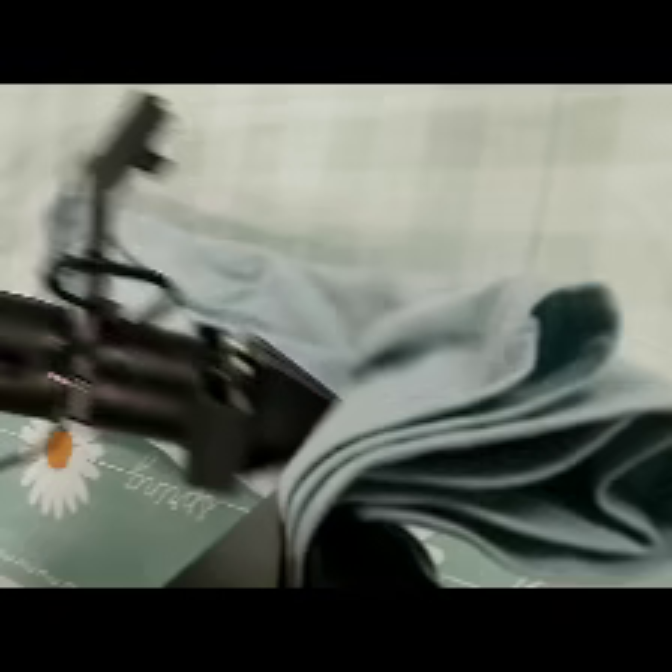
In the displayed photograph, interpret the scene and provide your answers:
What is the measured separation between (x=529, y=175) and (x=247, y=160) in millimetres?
222

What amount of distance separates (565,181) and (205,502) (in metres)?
0.33

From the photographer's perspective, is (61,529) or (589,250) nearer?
(589,250)

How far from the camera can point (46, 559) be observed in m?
0.62

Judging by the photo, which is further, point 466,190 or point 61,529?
point 61,529

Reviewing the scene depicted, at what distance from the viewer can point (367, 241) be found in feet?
1.54

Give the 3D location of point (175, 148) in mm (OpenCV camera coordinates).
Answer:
(-98, -191, 584)

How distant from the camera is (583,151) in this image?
0.40 meters

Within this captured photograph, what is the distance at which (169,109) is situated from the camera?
23.31 inches

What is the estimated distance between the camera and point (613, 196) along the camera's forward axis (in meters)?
0.38

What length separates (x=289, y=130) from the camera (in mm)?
517

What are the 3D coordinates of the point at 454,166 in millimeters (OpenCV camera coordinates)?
(104, -133, 440)

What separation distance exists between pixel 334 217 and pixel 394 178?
50 millimetres

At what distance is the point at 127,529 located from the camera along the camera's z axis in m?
0.57

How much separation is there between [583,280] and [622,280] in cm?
2.0

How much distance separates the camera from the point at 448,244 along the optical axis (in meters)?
0.44

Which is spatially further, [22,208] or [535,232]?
[22,208]

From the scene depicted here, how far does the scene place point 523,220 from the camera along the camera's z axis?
0.41 metres

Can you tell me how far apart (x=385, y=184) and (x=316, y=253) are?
6.7 cm

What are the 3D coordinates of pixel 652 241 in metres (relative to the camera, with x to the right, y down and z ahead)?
(0.193, -0.071, 0.369)

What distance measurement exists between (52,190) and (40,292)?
10.1 cm
